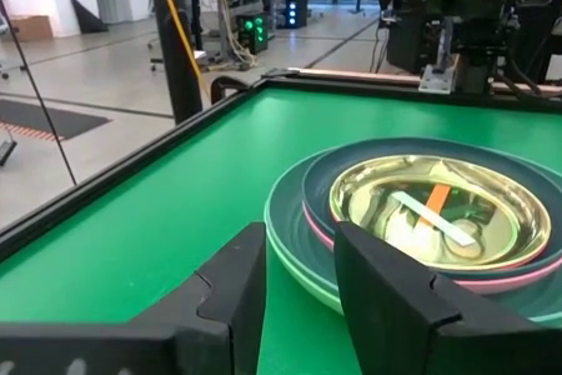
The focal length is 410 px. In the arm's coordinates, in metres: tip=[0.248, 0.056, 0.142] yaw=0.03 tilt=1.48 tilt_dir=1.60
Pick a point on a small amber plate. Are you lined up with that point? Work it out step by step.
Small amber plate: pixel (441, 211)
Where the gripper would land if it went straight down: below the picture
Offset right in the picture ≈ 0.132 m
Offset up in the picture ≈ 0.193 m
Picture right, in the arm's axes = (cos(yaw), sin(yaw)) = (cos(0.03), sin(0.03)) = (1.000, 0.030)
Picture up, in the arm's axes = (-sin(yaw), cos(yaw)) = (-0.030, 1.000)
Move = offset right × picture right + offset up × picture up = 0.132 × (1.000, 0.030) + 0.193 × (-0.030, 1.000) = (0.126, 0.197) m
New position = tip + move = (0.248, 0.056) + (0.126, 0.197) = (0.374, 0.253) m
Distance to move = √(0.126² + 0.197²) = 0.234 m
Lined up (within 0.02 m)? 0.234 ≥ 0.02, so no
